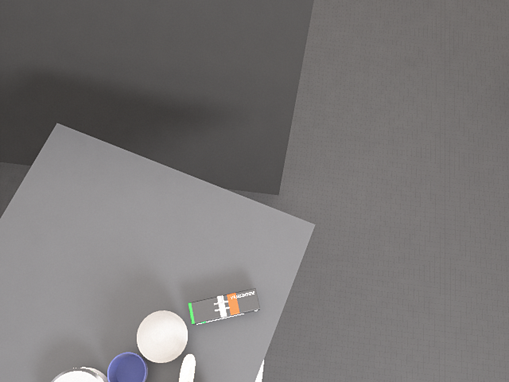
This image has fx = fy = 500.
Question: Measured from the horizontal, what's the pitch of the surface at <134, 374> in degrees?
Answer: 0

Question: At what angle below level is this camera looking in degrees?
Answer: 71

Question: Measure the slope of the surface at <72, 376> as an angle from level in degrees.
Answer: 0

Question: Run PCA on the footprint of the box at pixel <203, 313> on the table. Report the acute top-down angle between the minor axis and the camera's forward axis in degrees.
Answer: 12

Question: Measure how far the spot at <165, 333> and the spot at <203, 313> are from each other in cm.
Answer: 7

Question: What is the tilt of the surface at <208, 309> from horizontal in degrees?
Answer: 0

